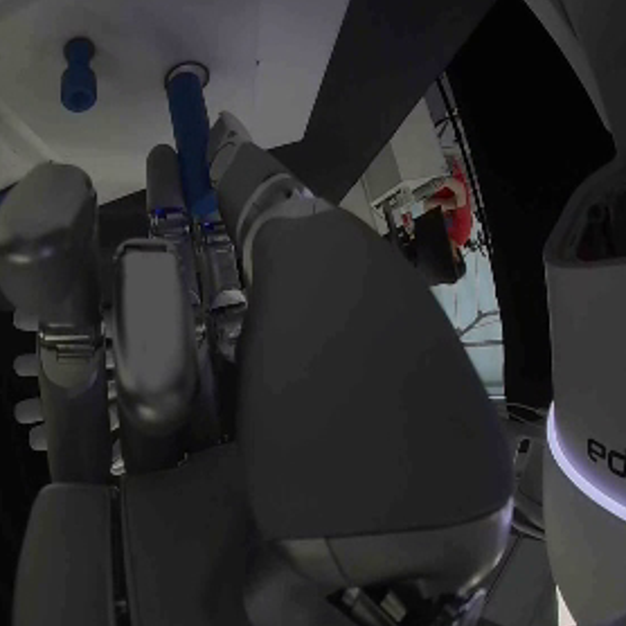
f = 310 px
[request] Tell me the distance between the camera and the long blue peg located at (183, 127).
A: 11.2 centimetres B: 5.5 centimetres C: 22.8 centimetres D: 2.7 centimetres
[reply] A: 11.2 centimetres
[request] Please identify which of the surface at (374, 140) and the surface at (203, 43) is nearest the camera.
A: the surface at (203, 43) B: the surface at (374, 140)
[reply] A: the surface at (203, 43)
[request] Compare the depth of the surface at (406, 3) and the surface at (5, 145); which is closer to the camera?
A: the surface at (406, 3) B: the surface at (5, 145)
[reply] B: the surface at (5, 145)
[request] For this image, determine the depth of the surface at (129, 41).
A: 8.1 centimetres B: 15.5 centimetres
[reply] A: 8.1 centimetres
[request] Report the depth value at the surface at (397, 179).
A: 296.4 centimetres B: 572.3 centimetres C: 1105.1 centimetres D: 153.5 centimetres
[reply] D: 153.5 centimetres
